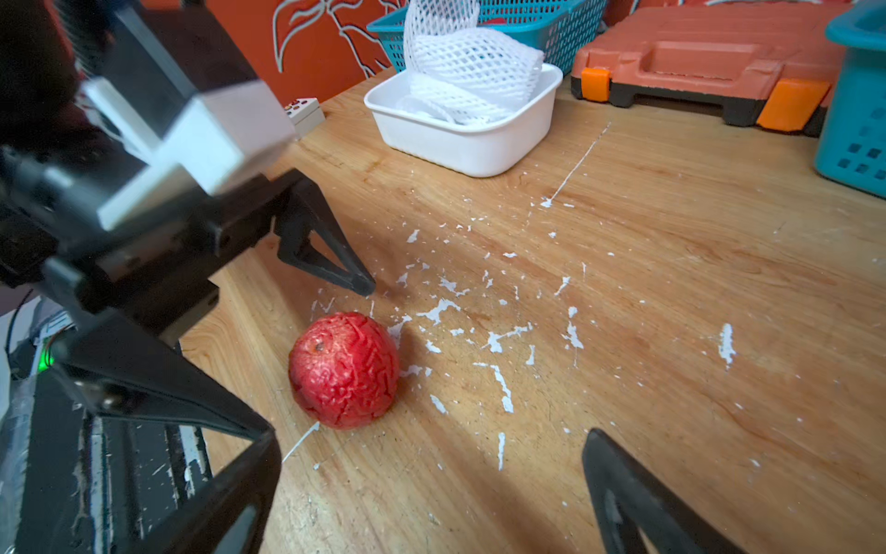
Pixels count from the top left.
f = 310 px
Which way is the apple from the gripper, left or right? left
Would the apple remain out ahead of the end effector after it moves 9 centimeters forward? No.
